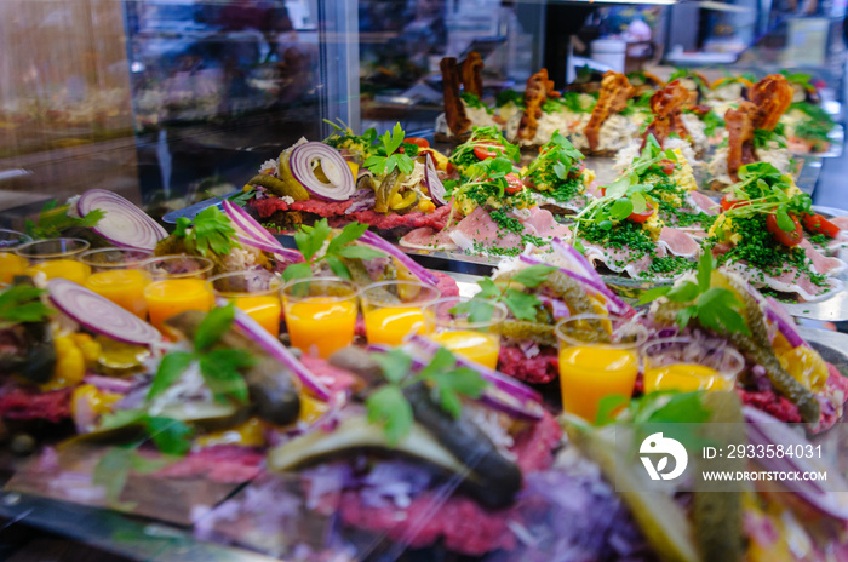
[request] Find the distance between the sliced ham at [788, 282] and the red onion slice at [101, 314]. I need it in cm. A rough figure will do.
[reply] Around 46 centimeters.
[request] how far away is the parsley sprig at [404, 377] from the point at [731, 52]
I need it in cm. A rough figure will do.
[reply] Around 123 centimeters, point to point.
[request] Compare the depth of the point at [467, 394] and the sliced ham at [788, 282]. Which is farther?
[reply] The sliced ham at [788, 282] is further.
